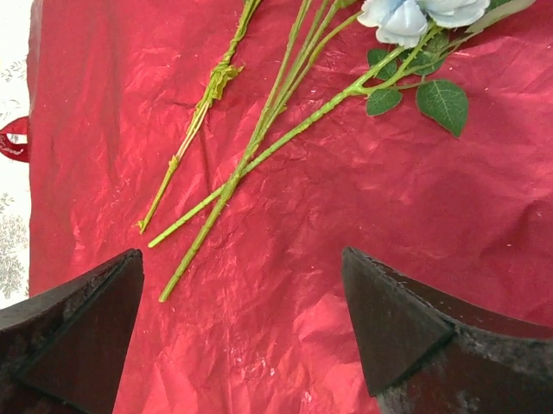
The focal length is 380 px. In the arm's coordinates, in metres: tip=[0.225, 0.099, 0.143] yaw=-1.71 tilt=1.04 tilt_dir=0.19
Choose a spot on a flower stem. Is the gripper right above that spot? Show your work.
Flower stem: pixel (225, 71)
Where the gripper would land: (334, 249)
Offset right in the picture ~ -0.080 m
Offset up in the picture ~ 0.143 m
Picture right, in the arm's axes = (cos(yaw), sin(yaw)) = (cos(-1.71), sin(-1.71)) = (-0.139, -0.990)
Picture up, in the arm's axes = (-sin(yaw), cos(yaw)) = (0.990, -0.139)
Move = offset right * picture right + offset up * picture up = -0.080 * (-0.139, -0.990) + 0.143 * (0.990, -0.139) = (0.153, 0.059) m
Goal = tip + move = (0.225, 0.099) + (0.153, 0.059) = (0.378, 0.158) m
Length of the move = sqrt(0.153**2 + 0.059**2) = 0.164 m
Lined up (within 0.02 m)? 0.164 >= 0.02, so no
